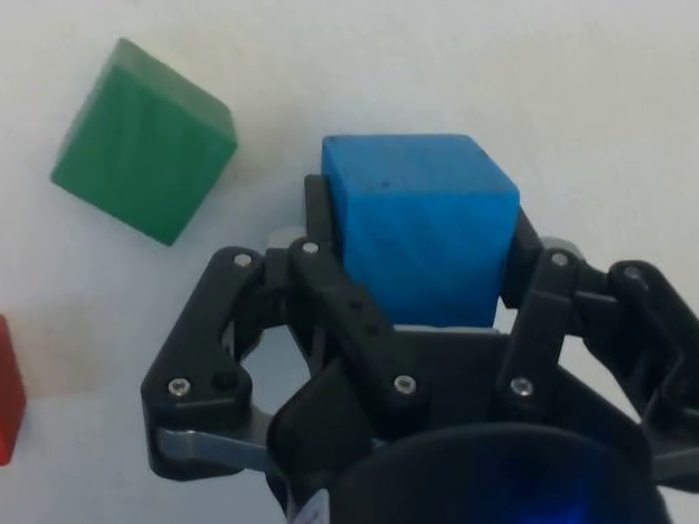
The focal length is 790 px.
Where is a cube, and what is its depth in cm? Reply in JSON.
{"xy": [151, 139], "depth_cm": 28.0}
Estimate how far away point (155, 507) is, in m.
0.43
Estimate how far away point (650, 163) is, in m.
0.37
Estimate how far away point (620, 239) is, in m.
0.39
